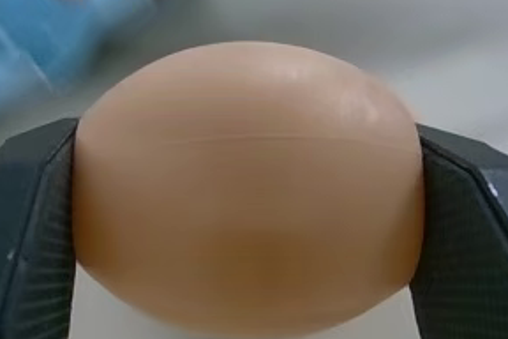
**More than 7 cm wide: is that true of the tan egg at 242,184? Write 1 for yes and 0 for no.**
0

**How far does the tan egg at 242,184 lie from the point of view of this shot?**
about 8.3 cm

